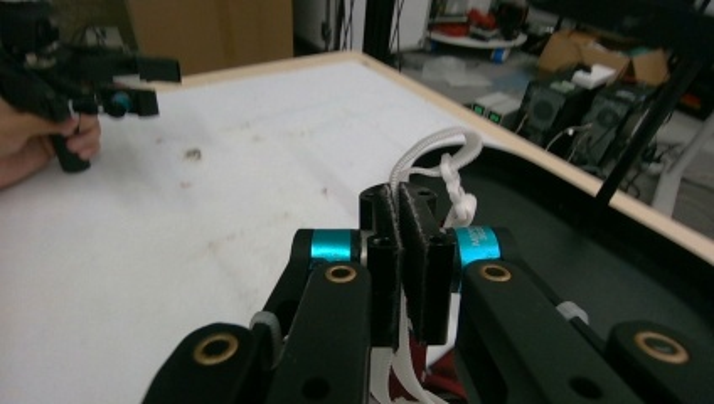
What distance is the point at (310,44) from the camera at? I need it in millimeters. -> About 2336 millimeters
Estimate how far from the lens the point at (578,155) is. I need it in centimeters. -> About 164.5 centimeters
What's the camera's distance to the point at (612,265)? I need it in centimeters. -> About 31.3 centimeters
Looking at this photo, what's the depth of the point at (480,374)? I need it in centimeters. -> About 6.7 centimeters
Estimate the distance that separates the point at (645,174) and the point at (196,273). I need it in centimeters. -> About 201.9 centimeters
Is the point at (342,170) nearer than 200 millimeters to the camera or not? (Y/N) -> N
